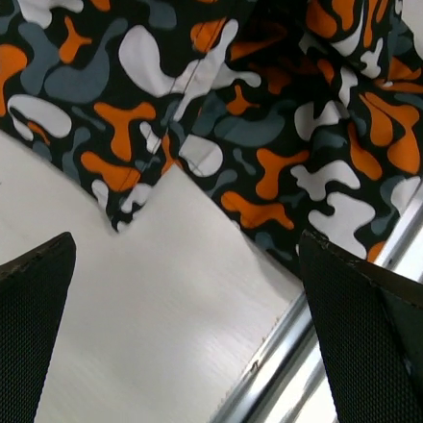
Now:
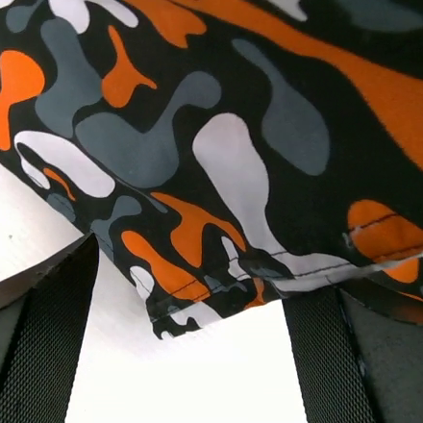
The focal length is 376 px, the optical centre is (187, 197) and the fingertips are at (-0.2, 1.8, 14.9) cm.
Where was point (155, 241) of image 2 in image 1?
[102, 153]
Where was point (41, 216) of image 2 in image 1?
[27, 163]
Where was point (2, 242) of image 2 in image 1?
out of view
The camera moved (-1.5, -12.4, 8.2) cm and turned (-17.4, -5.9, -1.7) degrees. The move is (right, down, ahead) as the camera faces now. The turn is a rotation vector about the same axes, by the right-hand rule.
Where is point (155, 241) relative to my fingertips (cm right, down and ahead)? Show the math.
Same point in image 1: (102, 153)
Lens distortion: small
Corrected for the turn = (102, 153) rotated by (17.4, 5.9, 1.7) degrees = (140, 29)
Parallax in y = 29 − 241 = -212 px
Pixels from centre = 29 − 197 = -168 px
Depth = (focal length × move down − pixels from centre × move ahead) / parallax = (376 × (-12.4) − (-168) × 8.2) / (-212) = (-4662.4 − (-1377.6)) / (-212) = -3284.8 / (-212) = 15.5 cm
Right of the camera = (x − centre x) × depth / focal length = (155 − 187) × 15.5 / 376 = -1.3 cm
Down from the camera = (y − centre y) × depth / focal length = (241 − 197) × 15.5 / 376 = 1.8 cm
From the fingertips = (right, down, depth) − fingertips = (-1.3, 1.8, 15.5) − (-0.2, 1.8, 14.9) = (-1.1, 0.0, 0.6) cm
Would the fingertips close on that exact spot? yes
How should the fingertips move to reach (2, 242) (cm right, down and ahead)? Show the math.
Same point in image 1: out of view, so can't triangulate
Estimated depth ≈ 21.0 cm
Right of the camera = (x − centre x) × depth / focal length = (2 − 187) × 21.0 / 376 = -10.3 cm
Down from the camera = (y − centre y) × depth / focal length = (242 − 197) × 21.0 / 376 = 2.5 cm
From the fingertips = (right, down, depth) − fingertips = (-10.3, 2.5, 21.0) − (-0.2, 1.8, 14.9) = (-10.1, 0.7, 6.1) cm
Would the fingertips close on that exact spot? no
